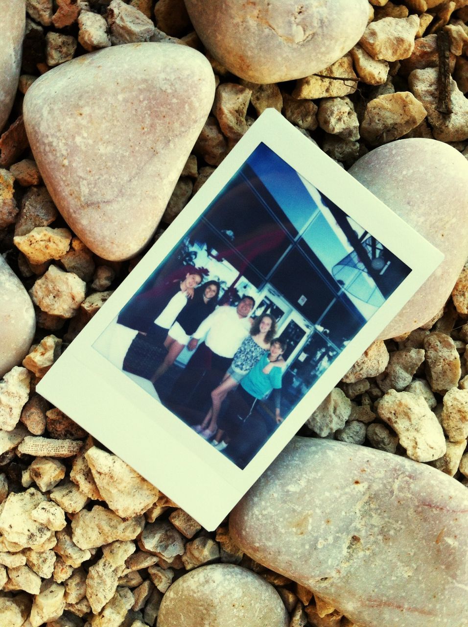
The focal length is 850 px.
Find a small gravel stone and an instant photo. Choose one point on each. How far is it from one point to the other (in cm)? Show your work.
Small gravel stone: at (413, 425), depth ≈ 21.1 cm
Instant photo: at (241, 318), depth ≈ 20.6 cm
Offset across the image ≈ 5.0 cm
Depth offset = 21.1 - 20.6 = 0.5 cm
Distance = sqrt(offset across the image^2 + depth offset^2) = sqrt(5.0^2 + 0.5^2) = 5.0 cm
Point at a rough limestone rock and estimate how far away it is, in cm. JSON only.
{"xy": [118, 136], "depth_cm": 19.7}
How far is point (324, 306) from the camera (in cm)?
20.7
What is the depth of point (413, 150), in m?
0.208
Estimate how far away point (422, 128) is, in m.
0.220
